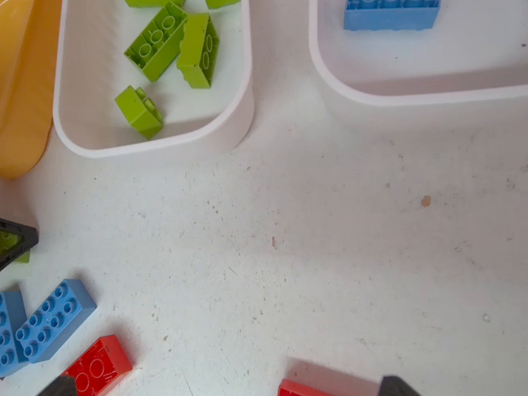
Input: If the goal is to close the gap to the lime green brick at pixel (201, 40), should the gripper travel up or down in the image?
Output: up
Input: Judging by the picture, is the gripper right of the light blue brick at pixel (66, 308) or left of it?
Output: right
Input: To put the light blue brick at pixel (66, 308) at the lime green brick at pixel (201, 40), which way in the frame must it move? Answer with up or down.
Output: up
